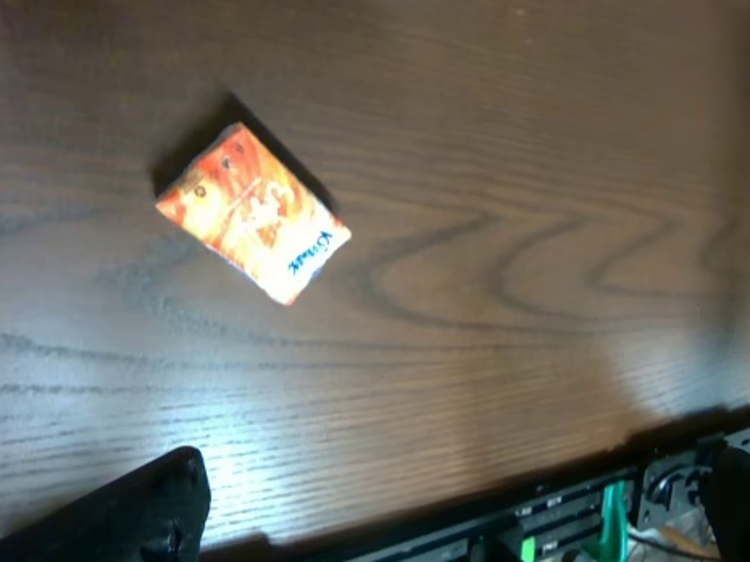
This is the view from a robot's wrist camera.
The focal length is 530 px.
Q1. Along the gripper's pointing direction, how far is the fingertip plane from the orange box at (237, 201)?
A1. About 6.1 inches

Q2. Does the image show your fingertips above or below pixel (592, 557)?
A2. Above

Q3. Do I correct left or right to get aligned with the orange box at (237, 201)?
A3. Left

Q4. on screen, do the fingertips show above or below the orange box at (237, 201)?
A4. Below

